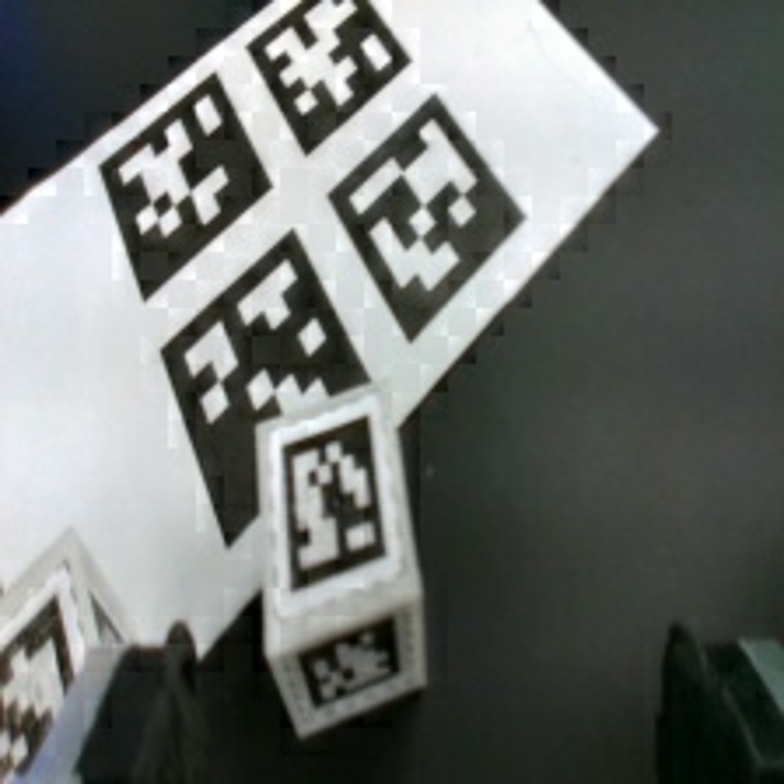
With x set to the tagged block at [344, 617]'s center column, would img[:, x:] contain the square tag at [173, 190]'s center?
No.
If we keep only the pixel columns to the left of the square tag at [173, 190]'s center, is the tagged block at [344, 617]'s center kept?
No.
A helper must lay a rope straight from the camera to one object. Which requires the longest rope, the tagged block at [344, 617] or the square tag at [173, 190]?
The square tag.
